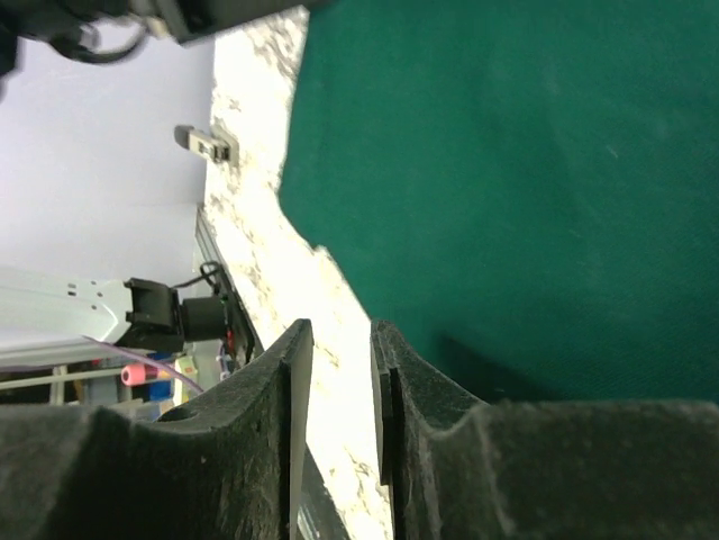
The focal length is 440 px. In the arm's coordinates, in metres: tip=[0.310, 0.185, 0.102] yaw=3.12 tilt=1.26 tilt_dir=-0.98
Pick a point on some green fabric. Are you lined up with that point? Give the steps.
Green fabric: at (502, 168)
Going straight down, the gripper lands at: (423, 320)
Error right in the image ≈ 0.034 m
Error up in the image ≈ 0.051 m
Image right, in the arm's axes = (cos(yaw), sin(yaw)) = (cos(3.12), sin(3.12)) = (-1.000, 0.022)
Image up, in the arm's axes = (-sin(yaw), cos(yaw)) = (-0.022, -1.000)
Move = error right × image right + error up × image up = 0.034 × (-1.000, 0.022) + 0.051 × (-0.022, -1.000) = (-0.035, -0.050) m
Target = tip + move = (0.310, 0.185) + (-0.035, -0.050) = (0.275, 0.135) m
Length of the move = √((-0.035)² + (-0.050)²) = 0.061 m
Lined up (within 0.02 m)? 0.061 ≥ 0.02, so no
